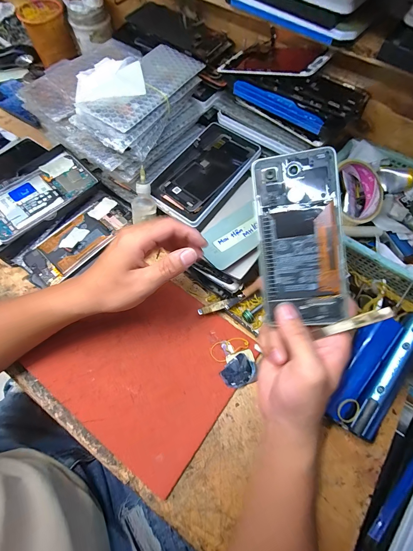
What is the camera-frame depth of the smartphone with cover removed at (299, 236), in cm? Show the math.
Edges: (294, 152), (309, 326)
True size parallel to the image plane ≈ 16.3 cm
Size in pixels = sqrt((309 - 294)^2 + (326 - 152)^2) = 175 px
Focal length ≈ 270 px
Depth = focal length * true size / size in pixels = 270 * 16.3 / 175 = 25.1 cm
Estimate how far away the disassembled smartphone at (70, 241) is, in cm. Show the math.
Edges: (30, 279), (125, 206)
True size parallel to the image plane ≈ 17.5 cm
Size in pixels = sqrt((125 - 30)^2 + (279 - 206)^2) = 120 px
Depth = focal length * true size / size in pixels = 270 * 17.5 / 120 = 39.4 cm
